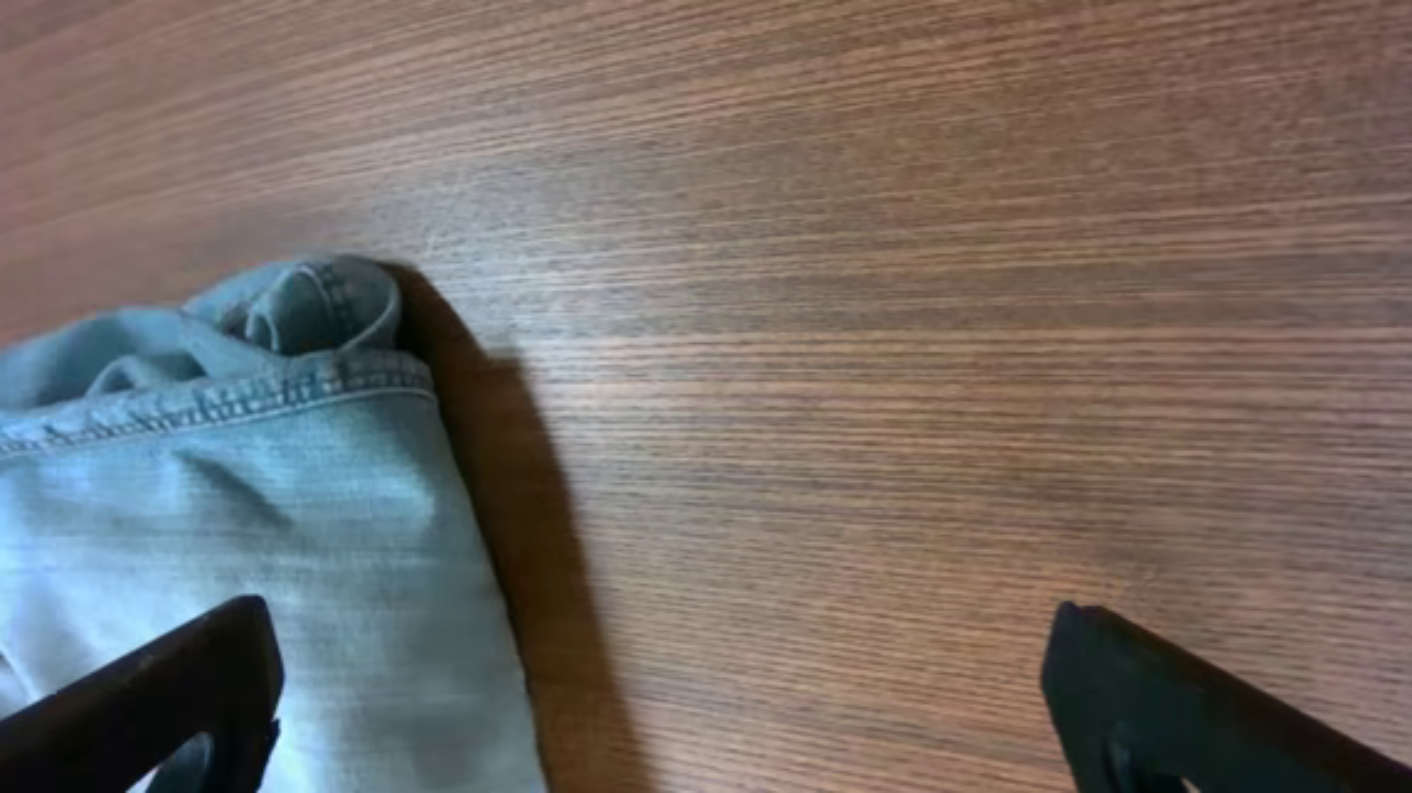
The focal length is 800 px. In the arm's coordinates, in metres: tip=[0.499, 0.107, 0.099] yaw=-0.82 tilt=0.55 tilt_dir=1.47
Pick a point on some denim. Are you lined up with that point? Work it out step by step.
Denim: pixel (186, 456)
Going straight down, the gripper lands at: (847, 481)
Gap right in the picture ≈ -0.173 m
Gap up in the picture ≈ 0.002 m
Picture right, in the arm's axes = (cos(yaw), sin(yaw)) = (cos(-0.82), sin(-0.82)) = (0.682, -0.731)
Picture up, in the arm's axes = (-sin(yaw), cos(yaw)) = (0.731, 0.682)
Move = gap right * picture right + gap up * picture up = -0.173 * (0.682, -0.731) + 0.002 * (0.731, 0.682) = (-0.117, 0.128) m
Target = tip + move = (0.499, 0.107) + (-0.117, 0.128) = (0.382, 0.235) m
Distance to move = sqrt((-0.117)^2 + 0.128^2) = 0.173 m
Lined up (within 0.02 m)? 0.173 >= 0.02, so no
